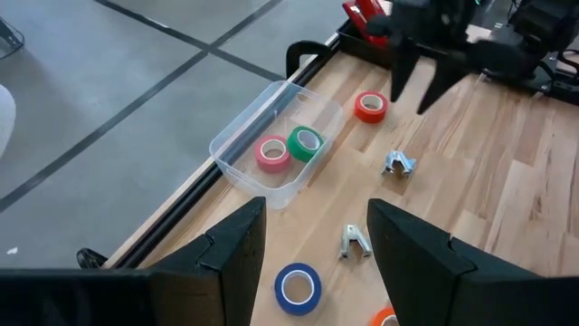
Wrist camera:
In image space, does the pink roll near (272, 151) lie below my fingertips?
no
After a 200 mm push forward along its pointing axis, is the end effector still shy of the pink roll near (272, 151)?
yes
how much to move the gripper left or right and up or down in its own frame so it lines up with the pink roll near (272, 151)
44 mm to the left, 97 mm down
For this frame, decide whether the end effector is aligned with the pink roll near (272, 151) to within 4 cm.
no
